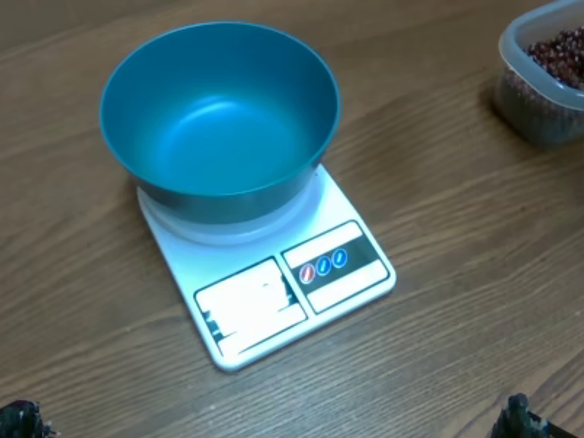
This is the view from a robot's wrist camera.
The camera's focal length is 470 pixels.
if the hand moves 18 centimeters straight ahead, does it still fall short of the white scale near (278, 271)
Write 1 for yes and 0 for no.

1

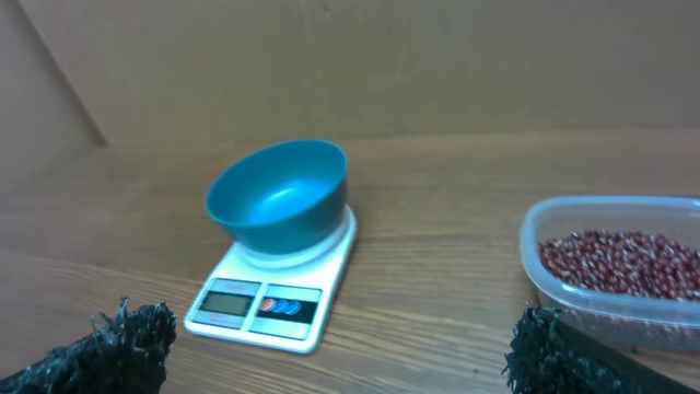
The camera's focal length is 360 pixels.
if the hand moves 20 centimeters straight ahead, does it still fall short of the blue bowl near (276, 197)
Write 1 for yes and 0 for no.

1

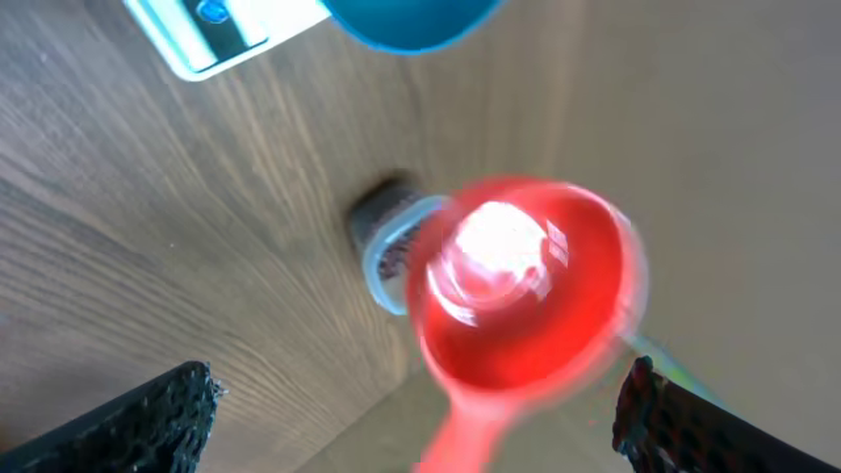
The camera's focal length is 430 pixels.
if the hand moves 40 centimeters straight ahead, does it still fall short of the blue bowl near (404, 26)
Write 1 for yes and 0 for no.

0

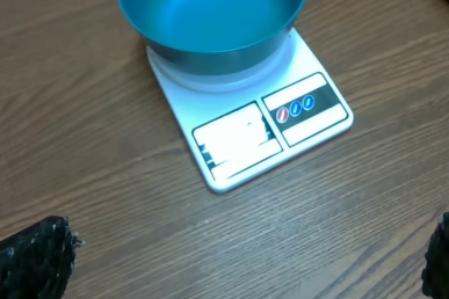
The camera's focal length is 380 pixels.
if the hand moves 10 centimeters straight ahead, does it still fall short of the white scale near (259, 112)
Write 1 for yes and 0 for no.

1

